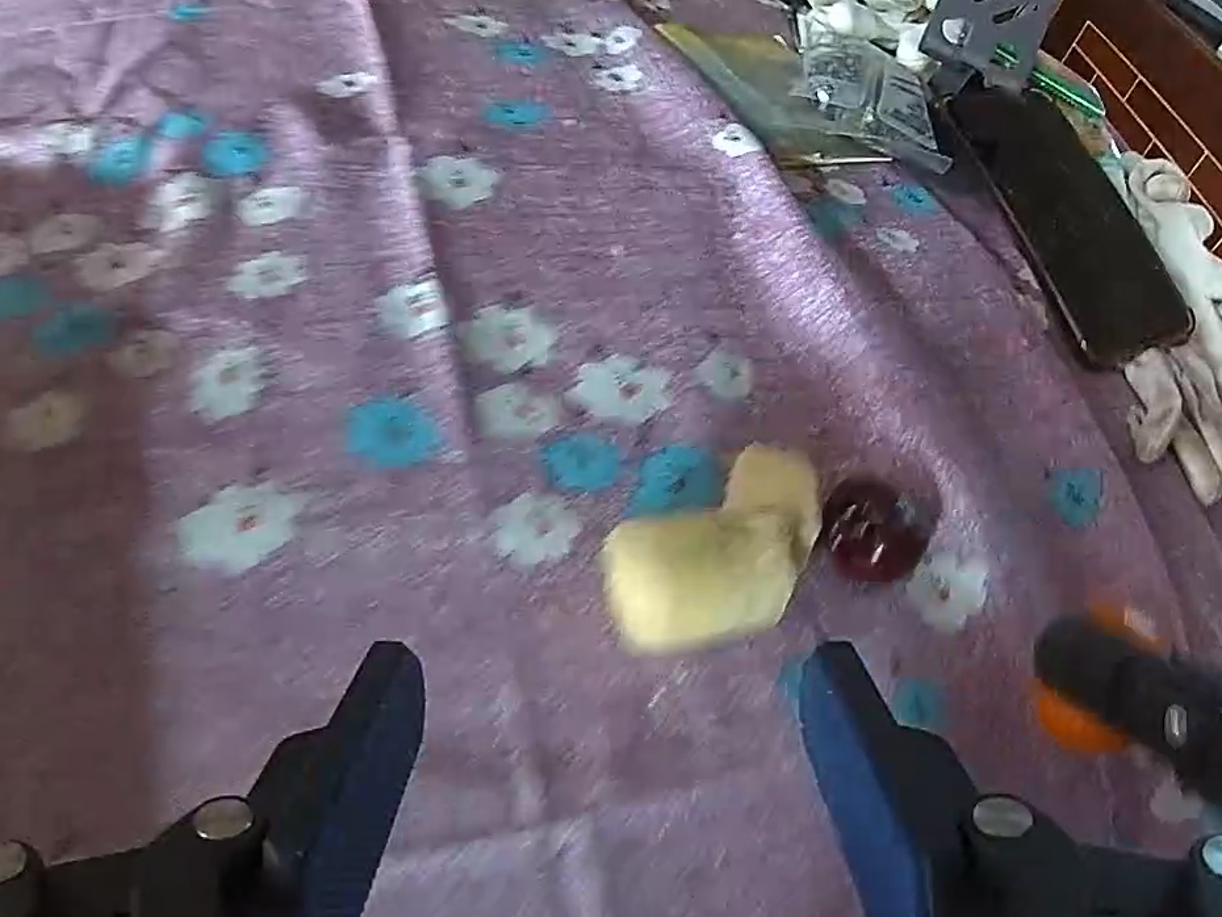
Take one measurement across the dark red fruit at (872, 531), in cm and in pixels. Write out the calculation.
Physical size ≈ 2.8 cm
Endpoints: (847, 577), (898, 485)
Size in pixels = √((898 − 847)² + (577 − 485)²) = 105 px
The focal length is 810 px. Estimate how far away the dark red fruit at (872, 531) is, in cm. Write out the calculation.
Depth = focal length × physical size / size in pixels = 810 × 2.8 / 105 = 21.6 cm
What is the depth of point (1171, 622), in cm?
22.4
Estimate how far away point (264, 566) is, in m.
0.164
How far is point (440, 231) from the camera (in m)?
0.234
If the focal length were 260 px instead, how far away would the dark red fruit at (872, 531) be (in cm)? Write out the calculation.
Depth = focal length × physical size / size in pixels = 260 × 2.8 / 105 = 6.9 cm
